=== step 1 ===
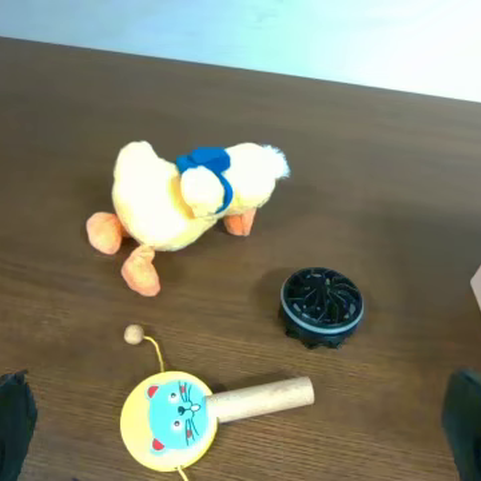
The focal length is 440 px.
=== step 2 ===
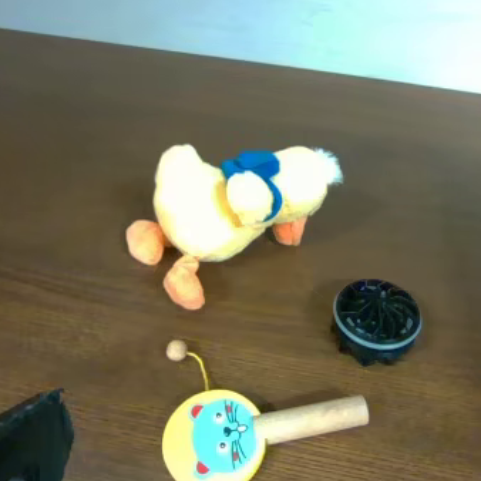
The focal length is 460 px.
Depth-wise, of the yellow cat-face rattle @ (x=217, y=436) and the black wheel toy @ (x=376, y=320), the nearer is the yellow cat-face rattle.
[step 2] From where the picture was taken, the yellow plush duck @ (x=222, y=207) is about 0.280 metres away.
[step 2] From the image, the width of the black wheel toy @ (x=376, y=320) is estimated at 0.051 metres.
